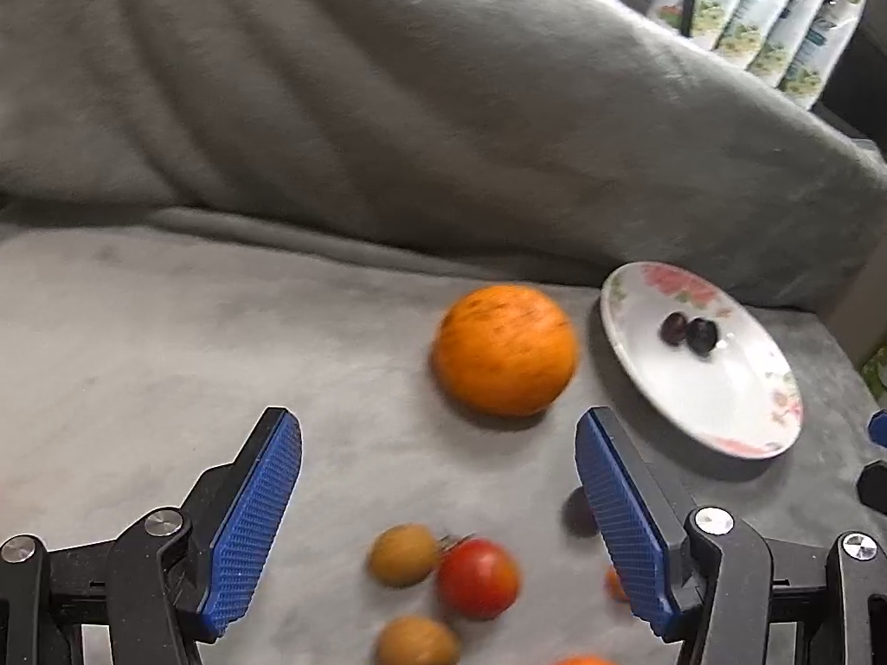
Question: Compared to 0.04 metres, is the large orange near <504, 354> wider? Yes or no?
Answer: Yes.

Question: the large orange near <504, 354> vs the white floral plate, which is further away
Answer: white floral plate

